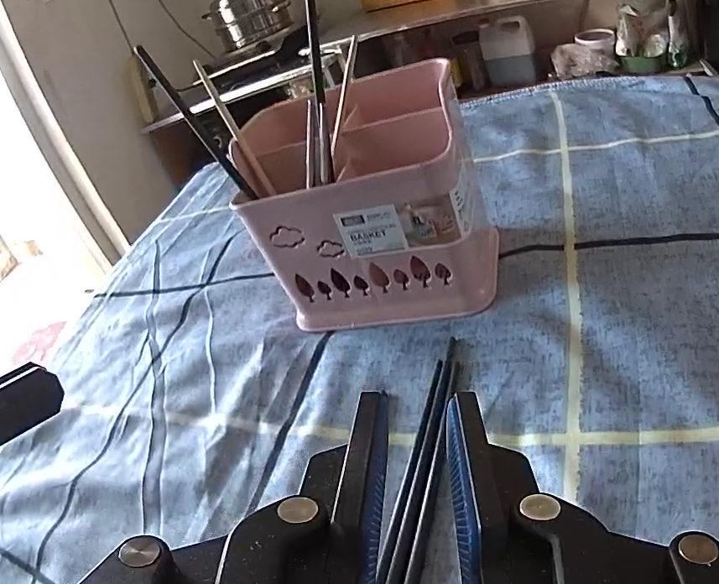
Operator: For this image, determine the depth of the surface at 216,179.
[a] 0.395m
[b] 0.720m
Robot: b
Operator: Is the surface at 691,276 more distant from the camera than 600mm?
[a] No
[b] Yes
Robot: a
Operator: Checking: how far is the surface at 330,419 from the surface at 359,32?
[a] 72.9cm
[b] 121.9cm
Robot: b
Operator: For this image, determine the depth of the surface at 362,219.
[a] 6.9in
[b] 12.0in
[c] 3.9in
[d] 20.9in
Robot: b
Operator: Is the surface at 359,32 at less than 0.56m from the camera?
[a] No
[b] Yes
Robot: a
